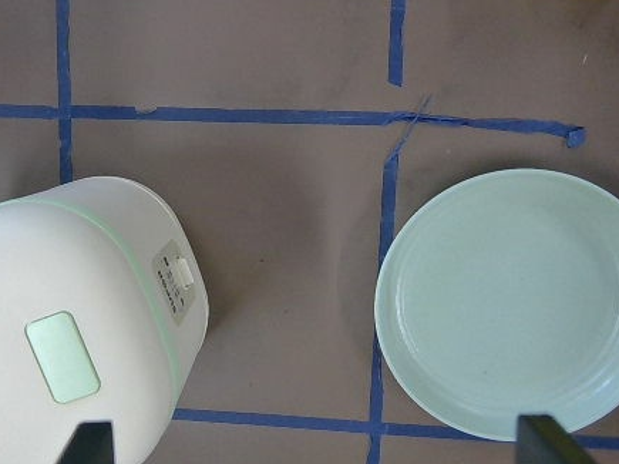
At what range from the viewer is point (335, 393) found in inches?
20.47

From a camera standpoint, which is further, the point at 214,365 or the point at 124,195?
the point at 214,365

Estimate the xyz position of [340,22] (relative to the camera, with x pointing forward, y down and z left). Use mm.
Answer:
(458, -148, -22)

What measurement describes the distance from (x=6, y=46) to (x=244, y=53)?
18.1 cm

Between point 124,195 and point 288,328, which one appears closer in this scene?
point 124,195

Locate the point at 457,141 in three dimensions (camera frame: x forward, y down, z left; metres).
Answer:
(0.474, -0.065, -0.105)

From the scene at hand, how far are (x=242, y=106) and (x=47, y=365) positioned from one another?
23.3 cm

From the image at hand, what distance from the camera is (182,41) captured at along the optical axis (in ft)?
1.53

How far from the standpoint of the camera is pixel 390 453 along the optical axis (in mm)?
529

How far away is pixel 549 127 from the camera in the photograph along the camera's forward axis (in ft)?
1.54

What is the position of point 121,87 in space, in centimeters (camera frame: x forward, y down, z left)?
(47.5, -10.7, 13.9)

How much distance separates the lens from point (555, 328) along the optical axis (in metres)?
0.49

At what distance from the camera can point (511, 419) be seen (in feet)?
1.64

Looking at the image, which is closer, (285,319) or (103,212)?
(103,212)

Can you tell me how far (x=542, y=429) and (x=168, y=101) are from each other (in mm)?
391

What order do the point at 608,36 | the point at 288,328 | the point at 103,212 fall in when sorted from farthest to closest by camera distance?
the point at 288,328 > the point at 608,36 > the point at 103,212

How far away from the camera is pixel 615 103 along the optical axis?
18.24 inches

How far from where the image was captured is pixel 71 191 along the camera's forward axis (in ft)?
1.28

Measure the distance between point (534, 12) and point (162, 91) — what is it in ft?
0.88

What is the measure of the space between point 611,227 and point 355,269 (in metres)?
0.18

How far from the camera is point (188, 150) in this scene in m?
0.48

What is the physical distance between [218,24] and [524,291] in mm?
292

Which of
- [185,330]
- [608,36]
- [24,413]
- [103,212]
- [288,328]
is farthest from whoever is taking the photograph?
[288,328]
